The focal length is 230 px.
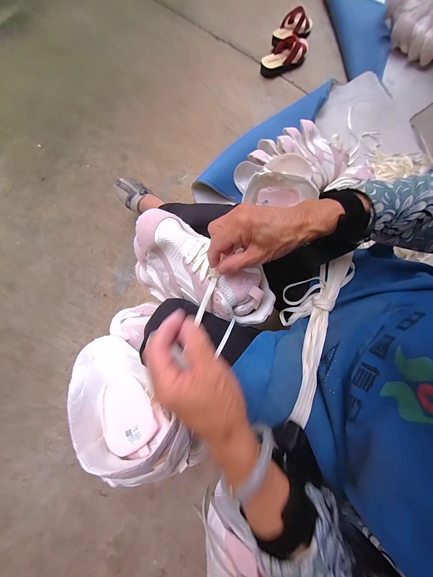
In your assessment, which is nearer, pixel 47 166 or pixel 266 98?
pixel 47 166

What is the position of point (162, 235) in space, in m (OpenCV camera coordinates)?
(-0.073, -0.072, 0.315)

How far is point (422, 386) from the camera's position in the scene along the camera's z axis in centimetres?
21.8

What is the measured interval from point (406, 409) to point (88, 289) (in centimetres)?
77.9

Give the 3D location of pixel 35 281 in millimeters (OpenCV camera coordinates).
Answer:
(-568, -23, 728)

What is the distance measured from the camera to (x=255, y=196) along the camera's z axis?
0.674 meters

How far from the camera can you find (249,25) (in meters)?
1.053

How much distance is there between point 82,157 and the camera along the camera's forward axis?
84.5 centimetres

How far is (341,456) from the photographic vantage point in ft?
0.904

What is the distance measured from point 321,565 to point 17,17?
1.968 meters

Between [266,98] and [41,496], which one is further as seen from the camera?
[266,98]

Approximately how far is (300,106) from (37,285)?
1.056m

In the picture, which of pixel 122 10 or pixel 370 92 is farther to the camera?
pixel 122 10

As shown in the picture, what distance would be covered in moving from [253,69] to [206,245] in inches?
42.87

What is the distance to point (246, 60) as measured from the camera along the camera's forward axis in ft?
3.290

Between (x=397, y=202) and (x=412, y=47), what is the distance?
1.346m

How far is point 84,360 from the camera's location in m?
0.392

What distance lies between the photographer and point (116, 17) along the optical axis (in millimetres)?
1021

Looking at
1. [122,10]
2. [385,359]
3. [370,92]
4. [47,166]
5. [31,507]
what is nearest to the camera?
[385,359]

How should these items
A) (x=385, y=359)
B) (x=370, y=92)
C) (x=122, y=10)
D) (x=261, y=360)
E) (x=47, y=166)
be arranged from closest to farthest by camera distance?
(x=385, y=359)
(x=261, y=360)
(x=47, y=166)
(x=370, y=92)
(x=122, y=10)

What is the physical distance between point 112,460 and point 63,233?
0.701m

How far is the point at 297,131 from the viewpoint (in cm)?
69.5

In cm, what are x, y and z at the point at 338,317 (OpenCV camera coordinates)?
(17.7, 4.2, 33.7)
